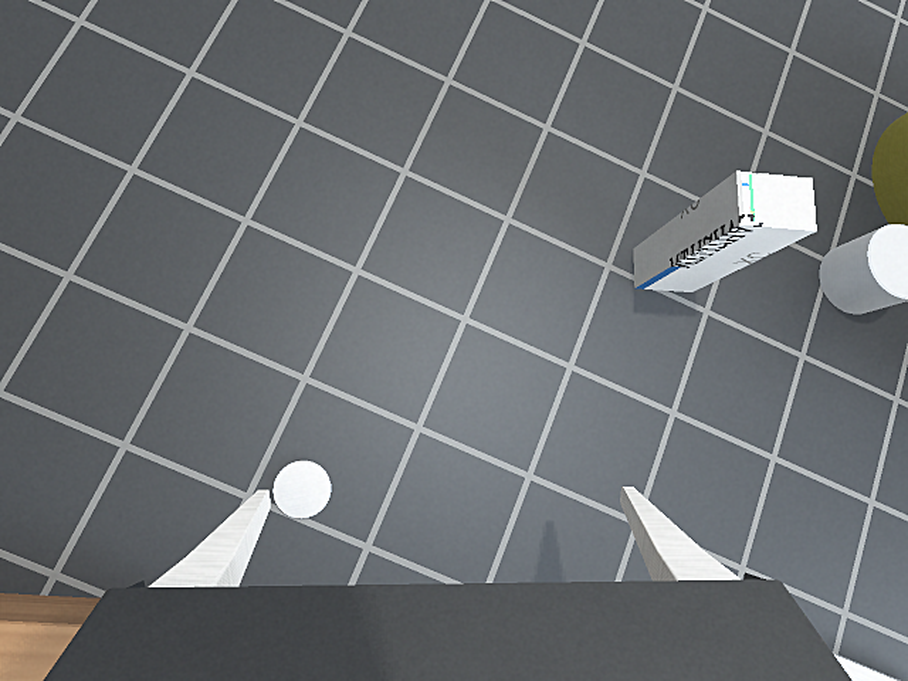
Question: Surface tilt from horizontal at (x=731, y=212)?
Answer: 90 deg.

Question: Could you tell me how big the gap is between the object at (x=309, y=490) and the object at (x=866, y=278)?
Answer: 20.0 cm.

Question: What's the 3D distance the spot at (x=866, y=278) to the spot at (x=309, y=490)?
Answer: 20.8 cm.

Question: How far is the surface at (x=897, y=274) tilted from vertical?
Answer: 90 deg.

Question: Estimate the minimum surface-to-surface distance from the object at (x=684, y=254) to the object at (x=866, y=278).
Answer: 5.4 cm.

